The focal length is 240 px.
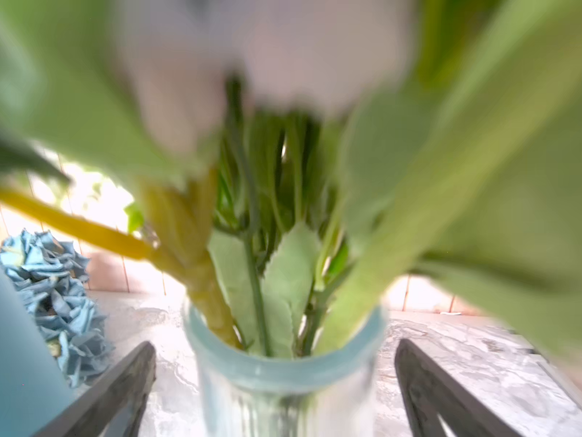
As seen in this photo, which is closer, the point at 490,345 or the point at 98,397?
the point at 98,397

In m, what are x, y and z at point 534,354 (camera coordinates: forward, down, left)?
(0.317, 0.151, -0.288)

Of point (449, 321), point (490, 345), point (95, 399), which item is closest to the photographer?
point (95, 399)

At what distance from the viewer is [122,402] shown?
0.07m

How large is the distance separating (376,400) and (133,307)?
1.135ft

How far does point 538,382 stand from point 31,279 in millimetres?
562

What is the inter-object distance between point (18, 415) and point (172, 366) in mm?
175

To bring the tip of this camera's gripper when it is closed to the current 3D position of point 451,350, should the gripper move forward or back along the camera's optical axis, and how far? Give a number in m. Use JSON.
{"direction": "forward", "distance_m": 0.220}

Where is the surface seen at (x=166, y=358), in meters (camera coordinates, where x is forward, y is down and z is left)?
(0.283, 0.157, 0.150)

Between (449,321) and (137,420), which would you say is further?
(449,321)

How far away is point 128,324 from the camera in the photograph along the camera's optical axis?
0.33 metres

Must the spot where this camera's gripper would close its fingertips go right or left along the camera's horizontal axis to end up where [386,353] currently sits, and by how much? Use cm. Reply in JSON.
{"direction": "right", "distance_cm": 12.0}

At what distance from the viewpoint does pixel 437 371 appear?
79 mm

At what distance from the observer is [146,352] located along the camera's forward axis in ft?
0.26

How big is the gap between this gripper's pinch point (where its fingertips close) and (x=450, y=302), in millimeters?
390

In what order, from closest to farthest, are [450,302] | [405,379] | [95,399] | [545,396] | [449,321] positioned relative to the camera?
1. [95,399]
2. [405,379]
3. [545,396]
4. [449,321]
5. [450,302]

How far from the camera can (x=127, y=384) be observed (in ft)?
0.22

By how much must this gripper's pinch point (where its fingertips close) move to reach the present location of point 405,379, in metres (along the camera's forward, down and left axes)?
(0.001, 0.007, -0.051)

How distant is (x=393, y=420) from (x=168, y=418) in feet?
0.70

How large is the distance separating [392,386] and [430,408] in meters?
0.22

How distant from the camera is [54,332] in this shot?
0.779 ft

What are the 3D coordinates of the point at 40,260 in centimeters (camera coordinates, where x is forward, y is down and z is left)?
(26.0, 4.5, 28.9)

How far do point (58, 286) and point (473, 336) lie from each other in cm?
51.6

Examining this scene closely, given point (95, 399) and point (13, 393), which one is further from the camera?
point (13, 393)

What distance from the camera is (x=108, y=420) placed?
6.0 cm

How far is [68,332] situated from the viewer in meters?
0.24

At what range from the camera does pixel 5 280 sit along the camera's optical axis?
0.12 meters
